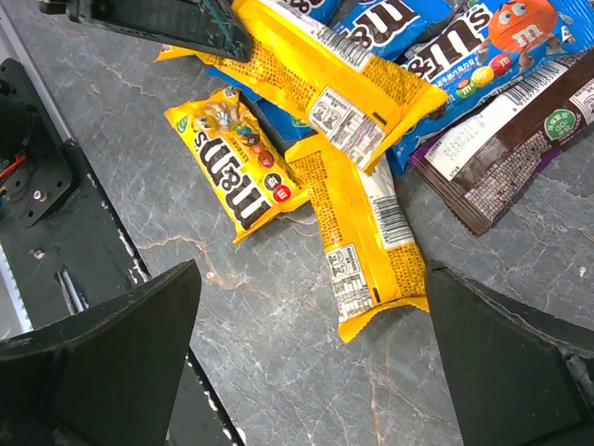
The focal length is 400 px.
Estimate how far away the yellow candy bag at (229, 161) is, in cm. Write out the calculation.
Actual size ≈ 5.2 cm
Edges: (205, 175), (268, 140)
Size in the image = √((268 − 205)² + (175 − 140)²) = 72 px
Depth = focal length × actual size / size in the image = 400 × 5.2 / 72 = 28.9 cm
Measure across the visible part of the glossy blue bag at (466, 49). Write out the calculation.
Actual size ≈ 4.8 cm
Edges: (450, 24), (496, 94)
Size in the image = √((496 − 450)² + (94 − 24)²) = 84 px
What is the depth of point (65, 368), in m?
0.07
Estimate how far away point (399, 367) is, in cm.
23.7
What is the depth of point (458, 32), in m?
0.22
